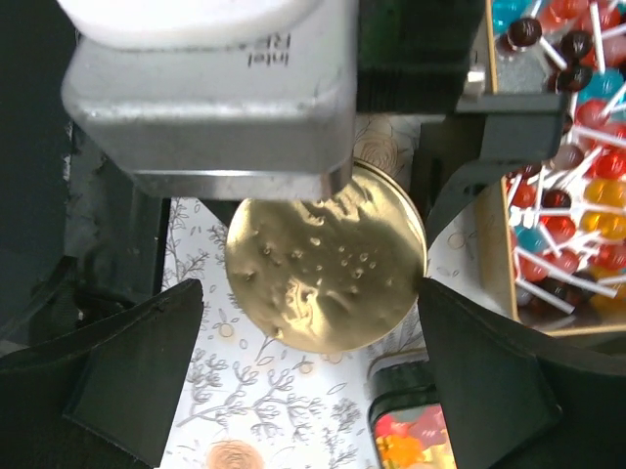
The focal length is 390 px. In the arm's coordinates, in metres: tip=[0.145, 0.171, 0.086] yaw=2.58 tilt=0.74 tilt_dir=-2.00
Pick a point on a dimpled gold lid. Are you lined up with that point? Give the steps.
Dimpled gold lid: pixel (325, 274)
Spot straight below the gripper: (312, 283)
Gap right in the picture ≈ 0.005 m
Gap up in the picture ≈ 0.005 m
Picture right, in the arm's axes = (cos(yaw), sin(yaw)) = (cos(2.58), sin(2.58)) = (-0.846, 0.533)
Picture up, in the arm's axes = (-sin(yaw), cos(yaw)) = (-0.533, -0.846)
Move = gap right * picture right + gap up * picture up = 0.005 * (-0.846, 0.533) + 0.005 * (-0.533, -0.846) = (-0.007, -0.002) m
Target = tip + move = (0.145, 0.171) + (-0.007, -0.002) = (0.138, 0.169) m
Distance to move = sqrt((-0.007)^2 + (-0.002)^2) = 0.007 m
Lined up (within 0.02 m)? 0.007 < 0.02, so yes
